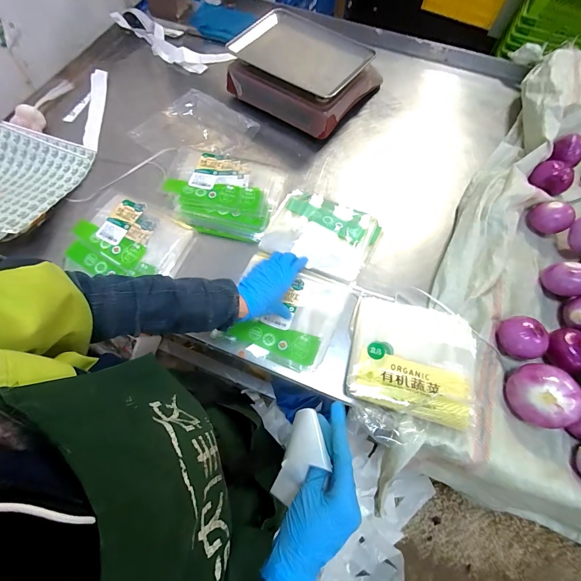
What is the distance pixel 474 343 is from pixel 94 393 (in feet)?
1.980

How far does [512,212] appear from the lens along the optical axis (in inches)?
27.10

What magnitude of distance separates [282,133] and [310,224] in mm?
345

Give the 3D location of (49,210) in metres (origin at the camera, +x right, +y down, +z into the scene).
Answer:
(-0.549, -0.182, 0.704)

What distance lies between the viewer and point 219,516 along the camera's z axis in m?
0.296

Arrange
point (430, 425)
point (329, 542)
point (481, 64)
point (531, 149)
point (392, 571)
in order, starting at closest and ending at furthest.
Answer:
1. point (329, 542)
2. point (430, 425)
3. point (531, 149)
4. point (481, 64)
5. point (392, 571)

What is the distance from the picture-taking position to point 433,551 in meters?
1.194

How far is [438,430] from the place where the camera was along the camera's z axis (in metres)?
0.510

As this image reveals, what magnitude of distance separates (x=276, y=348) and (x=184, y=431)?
1.000ft

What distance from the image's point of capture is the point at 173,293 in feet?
1.428

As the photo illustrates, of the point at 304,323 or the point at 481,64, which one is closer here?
the point at 304,323

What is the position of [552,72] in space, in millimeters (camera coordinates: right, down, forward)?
(687, -570, 810)

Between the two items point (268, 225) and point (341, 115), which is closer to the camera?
point (268, 225)

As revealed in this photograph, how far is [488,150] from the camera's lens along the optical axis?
0.897m

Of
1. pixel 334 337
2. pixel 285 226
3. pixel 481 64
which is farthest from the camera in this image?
pixel 481 64

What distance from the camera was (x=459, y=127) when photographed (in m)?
0.941

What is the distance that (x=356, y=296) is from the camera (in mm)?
639

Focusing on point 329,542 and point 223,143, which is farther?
point 223,143

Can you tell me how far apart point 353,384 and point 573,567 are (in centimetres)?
150.4

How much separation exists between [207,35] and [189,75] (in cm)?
17.9

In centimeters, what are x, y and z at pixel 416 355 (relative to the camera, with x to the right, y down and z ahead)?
(23.3, 11.9, 57.0)

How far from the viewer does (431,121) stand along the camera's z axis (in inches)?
37.26

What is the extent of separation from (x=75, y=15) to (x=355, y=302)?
3.780ft
